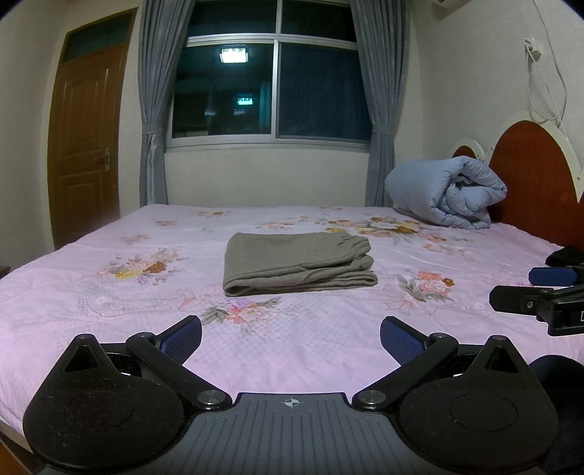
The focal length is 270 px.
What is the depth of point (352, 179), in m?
2.005
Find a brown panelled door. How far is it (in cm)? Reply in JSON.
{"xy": [86, 139], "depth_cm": 158.5}
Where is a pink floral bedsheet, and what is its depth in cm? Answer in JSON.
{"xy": [110, 292], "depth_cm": 43.3}
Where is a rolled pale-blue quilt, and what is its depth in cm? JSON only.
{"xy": [445, 192], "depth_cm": 105.4}
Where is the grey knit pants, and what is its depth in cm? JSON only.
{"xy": [298, 264], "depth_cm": 49.2}
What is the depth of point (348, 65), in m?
1.813
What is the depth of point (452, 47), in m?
1.259
